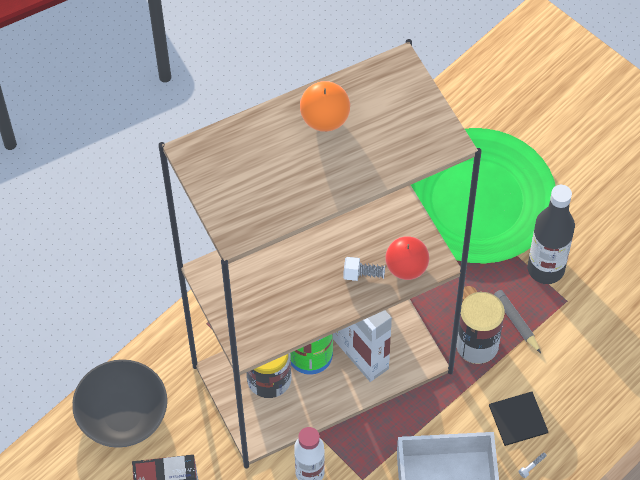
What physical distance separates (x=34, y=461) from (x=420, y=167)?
0.861 metres

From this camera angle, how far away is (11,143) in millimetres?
4120

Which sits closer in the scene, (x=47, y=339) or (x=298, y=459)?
(x=298, y=459)

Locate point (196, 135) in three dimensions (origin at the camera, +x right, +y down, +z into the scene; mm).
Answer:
(-154, -130, 2336)

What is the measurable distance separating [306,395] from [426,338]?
0.209m

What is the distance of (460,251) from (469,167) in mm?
164

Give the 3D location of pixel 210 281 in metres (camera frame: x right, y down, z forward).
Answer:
(-0.152, 0.057, 2.593)

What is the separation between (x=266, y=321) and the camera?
2562 millimetres

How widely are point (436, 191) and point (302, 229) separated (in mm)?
793

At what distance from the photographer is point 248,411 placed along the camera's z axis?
9.322 feet

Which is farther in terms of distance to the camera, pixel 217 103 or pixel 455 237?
pixel 217 103

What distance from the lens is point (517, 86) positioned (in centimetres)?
314.1

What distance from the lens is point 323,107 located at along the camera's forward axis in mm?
2291

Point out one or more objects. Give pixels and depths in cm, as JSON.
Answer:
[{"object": "bowl", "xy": [119, 403], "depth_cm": 285.8}, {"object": "bolt", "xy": [358, 269], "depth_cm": 257.3}]

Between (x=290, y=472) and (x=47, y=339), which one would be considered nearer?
(x=290, y=472)

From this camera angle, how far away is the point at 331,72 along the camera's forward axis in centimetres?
423.5

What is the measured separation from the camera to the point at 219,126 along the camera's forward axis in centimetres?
234.2

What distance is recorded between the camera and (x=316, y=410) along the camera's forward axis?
2.841 m
